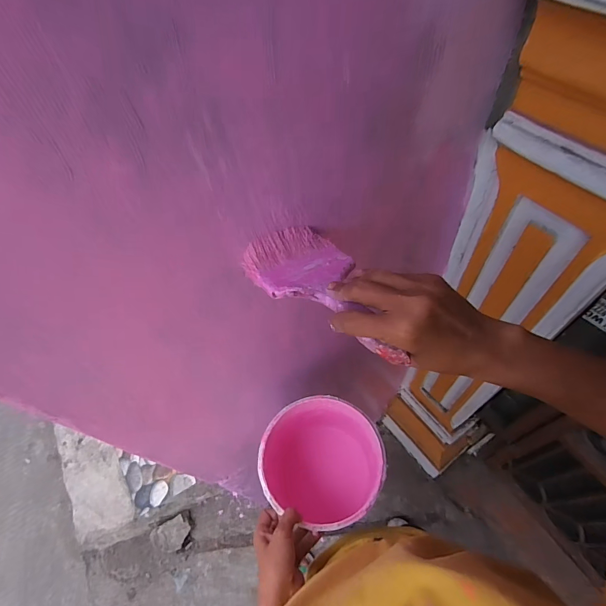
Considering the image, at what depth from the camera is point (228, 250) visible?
1.171ft

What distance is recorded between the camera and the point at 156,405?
45.1 cm

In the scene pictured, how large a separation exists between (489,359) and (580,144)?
0.282 meters

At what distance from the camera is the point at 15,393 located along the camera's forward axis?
316 mm

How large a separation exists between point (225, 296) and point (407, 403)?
1010 mm

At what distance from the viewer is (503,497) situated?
1212 mm

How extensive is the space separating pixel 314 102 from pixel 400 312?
0.601ft

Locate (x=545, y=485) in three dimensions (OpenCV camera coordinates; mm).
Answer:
(737, 556, 1088)

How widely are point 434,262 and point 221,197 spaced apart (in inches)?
19.27

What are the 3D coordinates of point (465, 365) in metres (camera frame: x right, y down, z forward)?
(0.124, 0.048, 0.278)

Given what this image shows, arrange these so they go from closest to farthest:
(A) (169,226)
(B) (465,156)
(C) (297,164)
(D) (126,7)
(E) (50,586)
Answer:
1. (D) (126,7)
2. (A) (169,226)
3. (C) (297,164)
4. (B) (465,156)
5. (E) (50,586)

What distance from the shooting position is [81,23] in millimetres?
191

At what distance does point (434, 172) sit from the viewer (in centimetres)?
48.8

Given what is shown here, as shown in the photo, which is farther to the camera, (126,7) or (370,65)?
(370,65)

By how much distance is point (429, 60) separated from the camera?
35.0 cm

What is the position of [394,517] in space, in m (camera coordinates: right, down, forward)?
(0.326, 0.767, 1.265)

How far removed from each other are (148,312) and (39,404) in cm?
13.4

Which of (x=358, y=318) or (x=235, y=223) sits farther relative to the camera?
(x=235, y=223)

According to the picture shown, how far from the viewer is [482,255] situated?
607mm

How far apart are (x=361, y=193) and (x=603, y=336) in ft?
1.815

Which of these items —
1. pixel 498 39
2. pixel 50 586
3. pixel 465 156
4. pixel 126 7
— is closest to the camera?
pixel 126 7

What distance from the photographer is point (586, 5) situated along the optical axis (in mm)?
298

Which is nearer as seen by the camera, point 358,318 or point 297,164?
point 358,318
